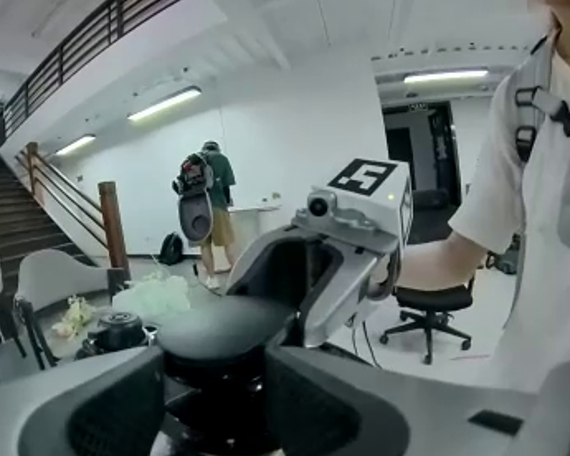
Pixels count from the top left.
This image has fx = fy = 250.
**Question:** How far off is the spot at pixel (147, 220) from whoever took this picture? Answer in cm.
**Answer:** 369.4 centimeters

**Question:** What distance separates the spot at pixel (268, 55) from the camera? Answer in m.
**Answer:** 2.797 meters

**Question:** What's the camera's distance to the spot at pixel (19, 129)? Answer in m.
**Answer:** 2.619 meters

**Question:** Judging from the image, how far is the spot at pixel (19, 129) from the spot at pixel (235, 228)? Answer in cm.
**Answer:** 437.6 centimeters

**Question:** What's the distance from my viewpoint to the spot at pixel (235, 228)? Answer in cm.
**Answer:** 329.4 centimeters

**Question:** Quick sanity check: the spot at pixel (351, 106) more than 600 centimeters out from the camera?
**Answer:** No

